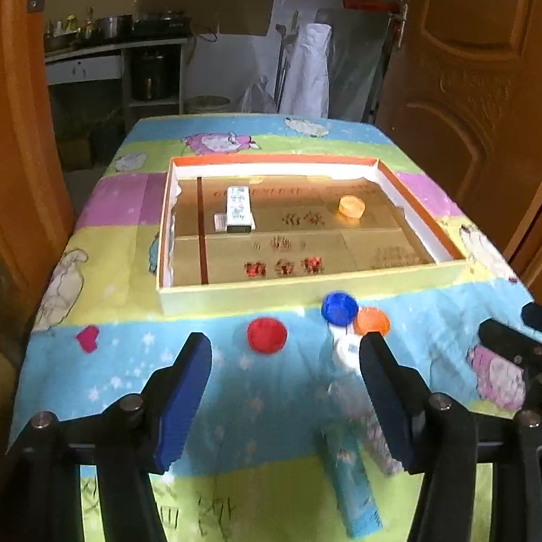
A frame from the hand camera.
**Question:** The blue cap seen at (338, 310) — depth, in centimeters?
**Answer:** Close to 26.2 cm.

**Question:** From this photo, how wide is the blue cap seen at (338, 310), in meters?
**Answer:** That'd be about 0.031 m.

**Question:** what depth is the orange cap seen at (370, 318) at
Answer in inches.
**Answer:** Its depth is about 10.2 in.

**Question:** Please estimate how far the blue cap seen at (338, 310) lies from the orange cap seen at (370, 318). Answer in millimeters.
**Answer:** The distance is about 28 mm.

